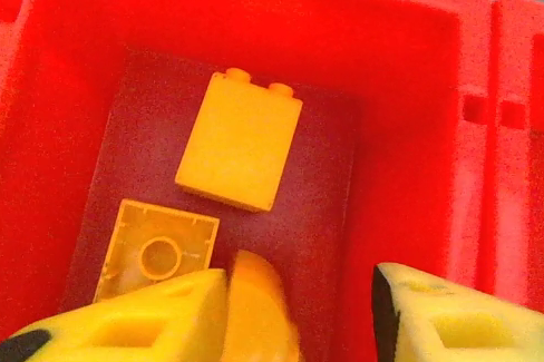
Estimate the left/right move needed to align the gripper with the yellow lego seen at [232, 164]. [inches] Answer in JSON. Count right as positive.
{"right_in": -0.8}
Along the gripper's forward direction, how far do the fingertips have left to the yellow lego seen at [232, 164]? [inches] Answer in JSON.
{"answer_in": 2.0}
